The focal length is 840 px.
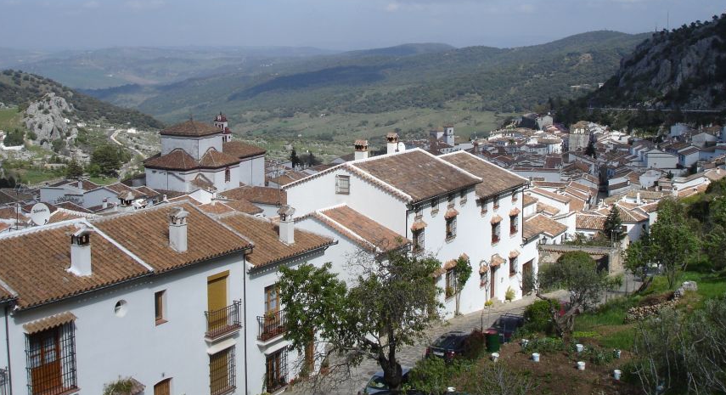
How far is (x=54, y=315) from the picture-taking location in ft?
52.0

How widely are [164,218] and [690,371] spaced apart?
40.9ft

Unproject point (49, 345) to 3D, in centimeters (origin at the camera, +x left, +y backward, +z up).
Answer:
(592, -1591, -279)

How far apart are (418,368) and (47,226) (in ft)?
27.4

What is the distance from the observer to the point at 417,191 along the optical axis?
92.0 feet

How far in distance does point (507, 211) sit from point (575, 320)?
31.2ft

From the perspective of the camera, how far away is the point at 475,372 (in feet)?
58.8

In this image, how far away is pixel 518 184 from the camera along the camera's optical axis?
34.4 m

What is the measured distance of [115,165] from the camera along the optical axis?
79.4 m

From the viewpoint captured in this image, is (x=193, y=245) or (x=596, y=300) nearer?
(x=193, y=245)

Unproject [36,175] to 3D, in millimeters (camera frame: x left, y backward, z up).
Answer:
(30823, -79379, 2081)

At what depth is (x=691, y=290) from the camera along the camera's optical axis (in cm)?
2459

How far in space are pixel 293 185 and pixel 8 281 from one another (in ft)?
47.9

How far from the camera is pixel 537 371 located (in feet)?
62.7

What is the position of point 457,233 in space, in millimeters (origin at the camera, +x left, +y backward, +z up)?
(-3401, -30372, -1287)

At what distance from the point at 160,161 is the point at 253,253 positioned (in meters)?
34.8

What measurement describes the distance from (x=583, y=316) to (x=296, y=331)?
11077mm

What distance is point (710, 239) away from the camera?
34.1 meters

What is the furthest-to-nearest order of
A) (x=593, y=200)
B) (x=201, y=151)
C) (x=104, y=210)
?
(x=593, y=200)
(x=201, y=151)
(x=104, y=210)

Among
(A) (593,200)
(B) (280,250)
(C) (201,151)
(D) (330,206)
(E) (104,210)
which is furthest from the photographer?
(A) (593,200)

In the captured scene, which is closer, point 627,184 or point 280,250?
point 280,250

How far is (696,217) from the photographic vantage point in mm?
48154

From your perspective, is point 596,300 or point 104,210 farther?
point 104,210
